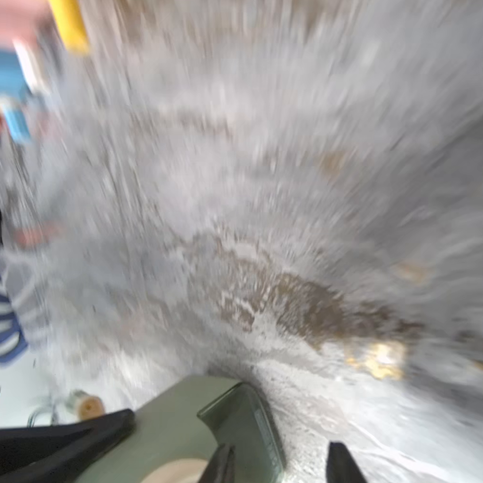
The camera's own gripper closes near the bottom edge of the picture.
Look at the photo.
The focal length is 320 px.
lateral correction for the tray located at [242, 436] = left
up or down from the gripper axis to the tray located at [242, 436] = down
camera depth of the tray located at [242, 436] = 15 centimetres
